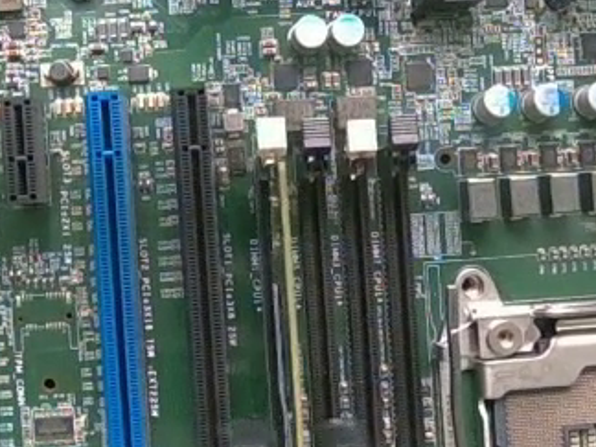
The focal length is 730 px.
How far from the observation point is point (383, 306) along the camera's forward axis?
183mm

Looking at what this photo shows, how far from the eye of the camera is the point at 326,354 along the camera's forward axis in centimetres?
18.1

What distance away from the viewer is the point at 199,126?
171mm

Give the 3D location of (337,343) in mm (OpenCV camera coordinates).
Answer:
(10, 30, 182)

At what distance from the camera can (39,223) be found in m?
0.176

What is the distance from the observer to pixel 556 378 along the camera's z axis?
18.4 cm

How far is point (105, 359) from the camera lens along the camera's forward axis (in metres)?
0.169

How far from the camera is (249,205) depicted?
0.181 metres

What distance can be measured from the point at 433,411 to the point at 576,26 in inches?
4.13

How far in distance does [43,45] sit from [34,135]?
0.025m

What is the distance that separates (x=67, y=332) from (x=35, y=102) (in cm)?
5.7

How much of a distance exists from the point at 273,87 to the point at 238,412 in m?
0.082

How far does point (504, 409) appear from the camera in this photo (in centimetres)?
18.5

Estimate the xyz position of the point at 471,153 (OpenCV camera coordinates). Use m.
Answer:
(0.044, -0.018, 0.187)

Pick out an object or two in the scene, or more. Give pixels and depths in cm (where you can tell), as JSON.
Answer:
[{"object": "motherboard", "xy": [65, 359], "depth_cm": 17.7}, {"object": "processor socket", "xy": [591, 433], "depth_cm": 18.8}, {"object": "ram", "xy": [297, 306]}]

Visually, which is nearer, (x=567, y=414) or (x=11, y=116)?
(x=11, y=116)
